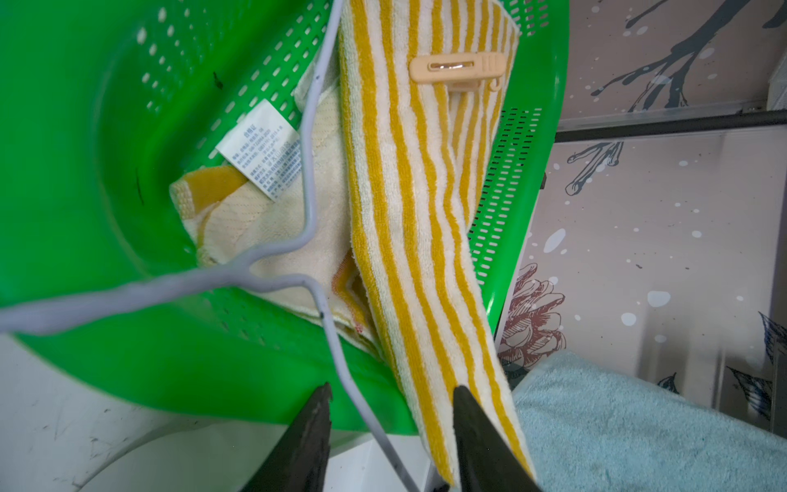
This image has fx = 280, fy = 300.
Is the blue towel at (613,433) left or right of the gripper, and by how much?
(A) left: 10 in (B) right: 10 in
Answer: B
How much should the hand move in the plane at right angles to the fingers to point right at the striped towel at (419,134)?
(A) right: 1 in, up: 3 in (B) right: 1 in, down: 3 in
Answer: A
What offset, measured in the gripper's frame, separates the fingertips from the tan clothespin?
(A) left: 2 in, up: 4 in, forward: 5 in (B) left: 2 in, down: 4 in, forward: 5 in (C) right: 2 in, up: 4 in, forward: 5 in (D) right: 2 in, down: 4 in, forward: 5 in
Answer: C
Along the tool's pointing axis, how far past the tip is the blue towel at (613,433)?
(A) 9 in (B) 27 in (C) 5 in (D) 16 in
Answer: C
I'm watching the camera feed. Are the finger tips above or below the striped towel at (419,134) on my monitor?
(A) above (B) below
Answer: B
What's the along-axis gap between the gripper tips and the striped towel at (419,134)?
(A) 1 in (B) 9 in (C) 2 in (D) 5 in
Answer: D
